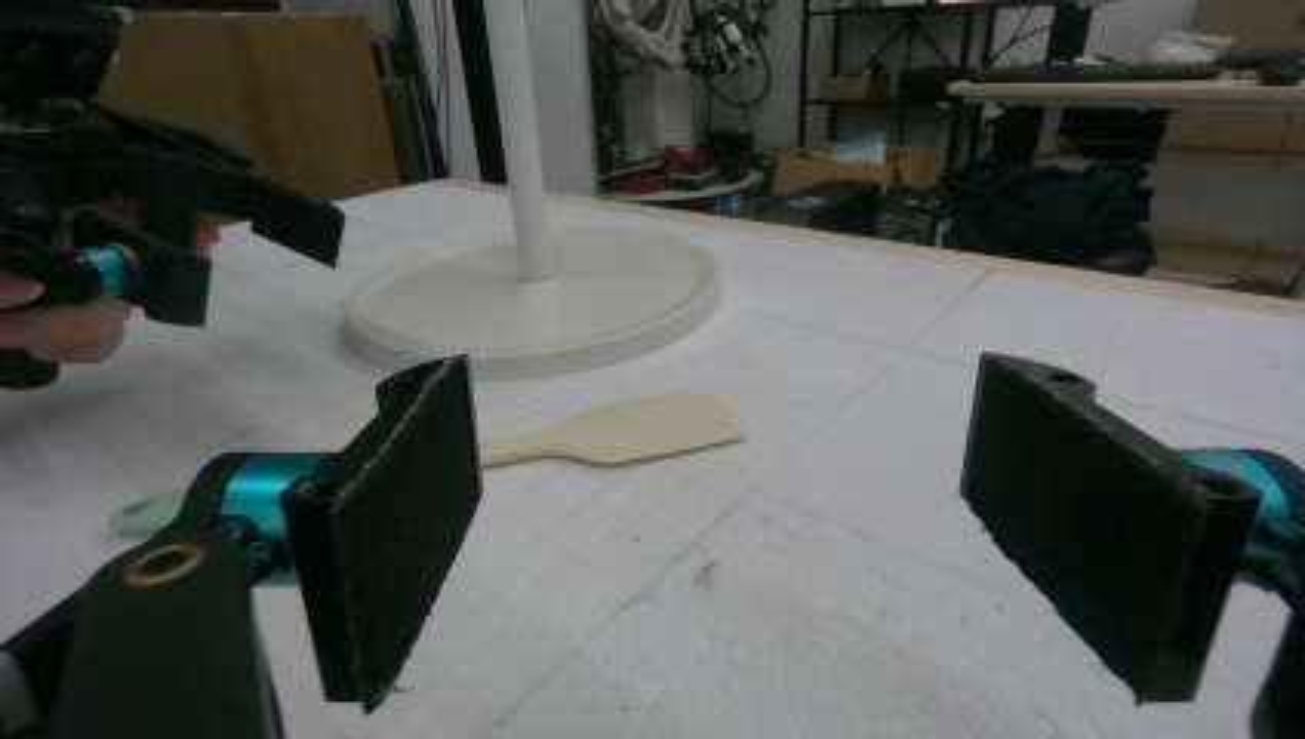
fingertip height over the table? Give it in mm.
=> 79 millimeters.
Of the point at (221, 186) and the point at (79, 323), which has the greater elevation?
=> The point at (221, 186).
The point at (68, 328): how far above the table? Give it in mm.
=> 49 millimeters.
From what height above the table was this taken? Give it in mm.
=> 137 millimeters.
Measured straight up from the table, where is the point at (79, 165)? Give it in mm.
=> 105 millimeters.
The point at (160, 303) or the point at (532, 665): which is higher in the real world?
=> The point at (160, 303).
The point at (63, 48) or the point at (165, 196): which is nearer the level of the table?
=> The point at (165, 196).
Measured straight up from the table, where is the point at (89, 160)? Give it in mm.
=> 106 millimeters.
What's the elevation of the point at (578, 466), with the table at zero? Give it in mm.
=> 0 millimeters.
